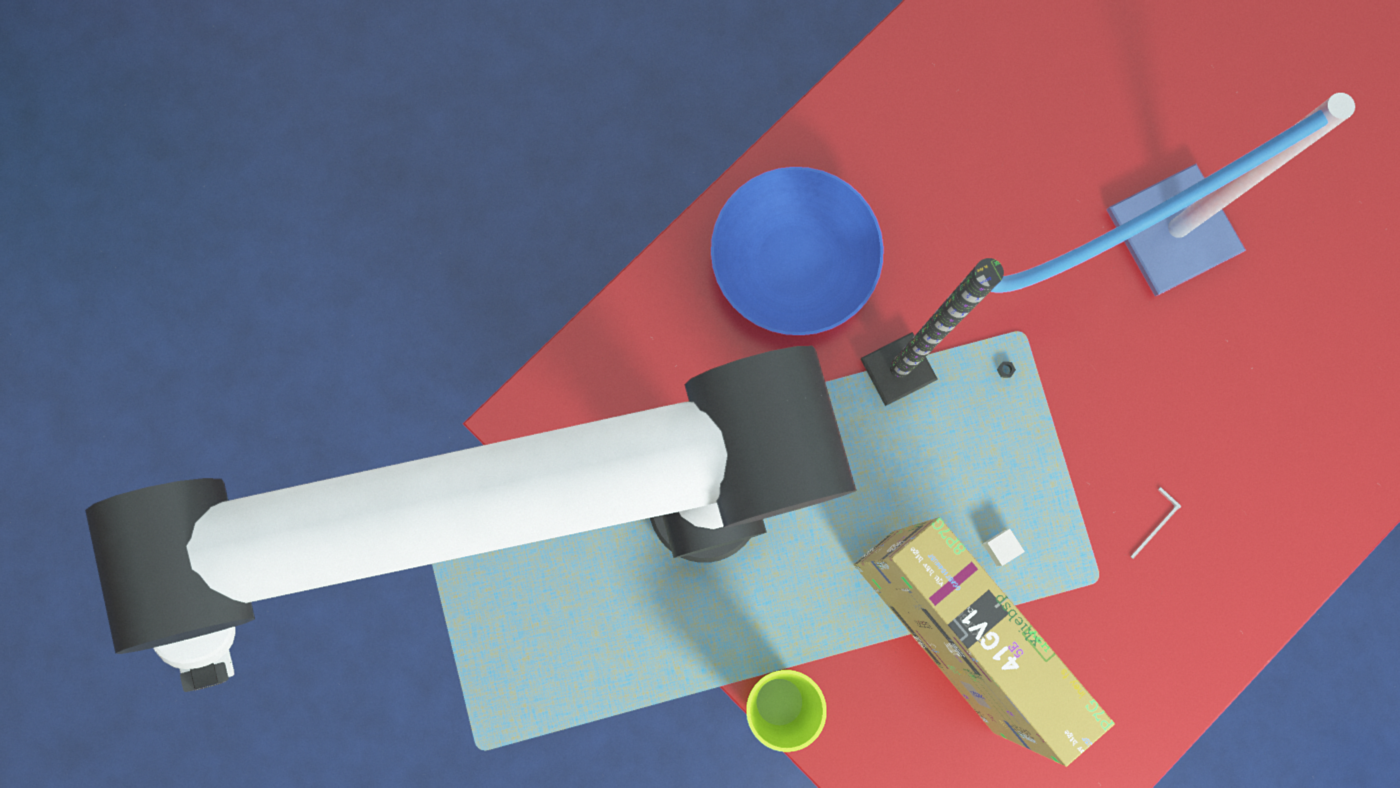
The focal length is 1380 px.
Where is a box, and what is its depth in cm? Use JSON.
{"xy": [982, 641], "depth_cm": 114.2}
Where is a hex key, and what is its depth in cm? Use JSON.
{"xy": [1160, 524], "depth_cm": 143.0}
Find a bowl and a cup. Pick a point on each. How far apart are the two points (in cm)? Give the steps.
Bowl: pixel (797, 251), depth: about 146.9 cm
Cup: pixel (786, 710), depth: about 140.1 cm
Gap in the image plane: about 47.2 cm
Depth gap = 146.9 - 140.1 = 6.8 cm
Distance = sqrt(gap in the image plane^2 + depth gap^2) = sqrt(47.2^2 + 6.8^2) = 47.7 cm
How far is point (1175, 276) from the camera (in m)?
1.45
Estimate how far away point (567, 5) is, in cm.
236.5
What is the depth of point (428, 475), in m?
0.86
